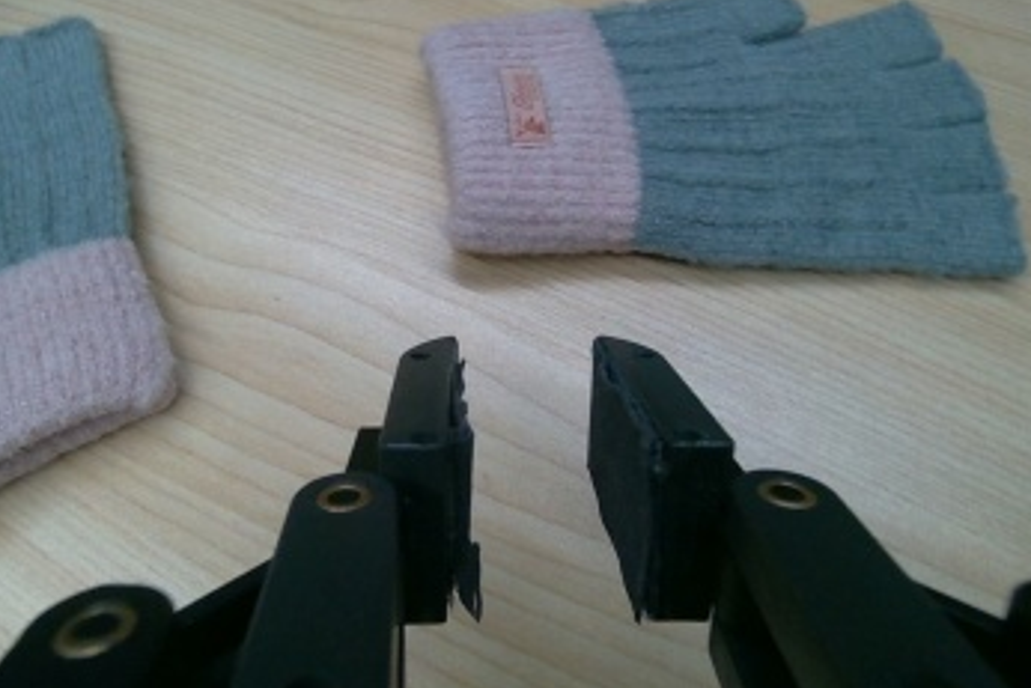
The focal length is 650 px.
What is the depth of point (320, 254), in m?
0.184
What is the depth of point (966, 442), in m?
0.155
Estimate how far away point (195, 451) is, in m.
0.162
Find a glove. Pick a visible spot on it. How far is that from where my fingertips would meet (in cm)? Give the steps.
Where the fingertips would meet: at (520, 395), depth: about 11.2 cm
Glove: at (716, 135), depth: about 18.9 cm
Ahead = object depth - fingertip depth = 18.9 - 11.2 = 7.7 cm
Right of the fingertips: about 6.4 cm
Down from the fingertips: about -7.0 cm
Straight-line distance = sqrt(ahead^2 + right^2 + down^2) = sqrt(7.7^2 + 6.4^2 + (-7.0)^2) = 12.2 cm
